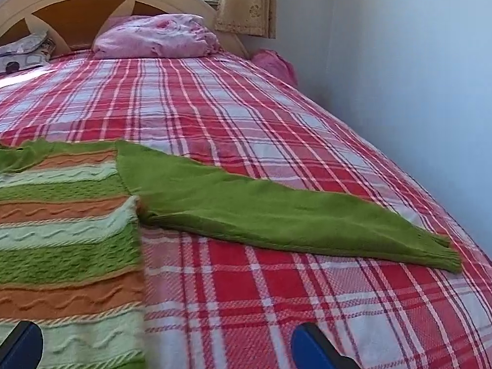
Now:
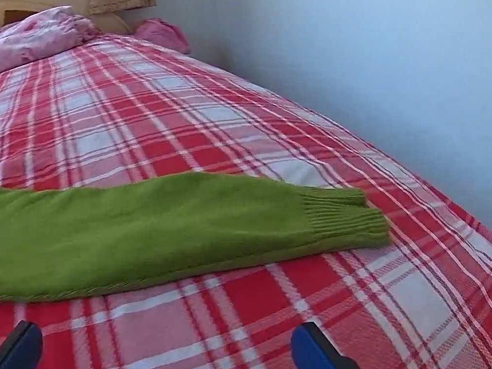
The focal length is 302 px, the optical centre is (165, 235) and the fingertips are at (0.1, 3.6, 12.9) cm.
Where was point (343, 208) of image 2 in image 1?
[436, 245]
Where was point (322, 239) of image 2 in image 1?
[426, 256]
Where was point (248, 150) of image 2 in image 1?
[378, 193]
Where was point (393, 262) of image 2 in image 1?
[461, 284]
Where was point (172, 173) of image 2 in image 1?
[334, 192]
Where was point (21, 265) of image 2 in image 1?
[245, 221]
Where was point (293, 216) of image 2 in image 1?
[412, 239]
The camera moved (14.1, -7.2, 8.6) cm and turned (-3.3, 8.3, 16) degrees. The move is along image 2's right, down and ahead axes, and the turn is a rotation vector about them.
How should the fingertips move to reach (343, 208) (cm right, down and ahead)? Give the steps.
Same point in image 1: (436, 245)
Lens distortion: too large to triangulate
Depth ~ 23.0 cm
Right of the camera ~ 15.6 cm
Down from the camera ~ -2.3 cm
From the fingertips = (right, down, depth) - fingertips = (15.6, -2.3, 23.0) - (0.1, 3.6, 12.9) = (15.5, -5.9, 10.1) cm
Between the fingers? no
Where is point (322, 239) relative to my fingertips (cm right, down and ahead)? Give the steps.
Same point in image 1: (426, 256)
Lens distortion: too large to triangulate
Depth ~ 20.6 cm
Right of the camera ~ 11.9 cm
Down from the camera ~ 0.3 cm
From the fingertips = (right, down, depth) - fingertips = (11.9, 0.3, 20.6) - (0.1, 3.6, 12.9) = (11.8, -3.3, 7.7) cm
Between the fingers? no
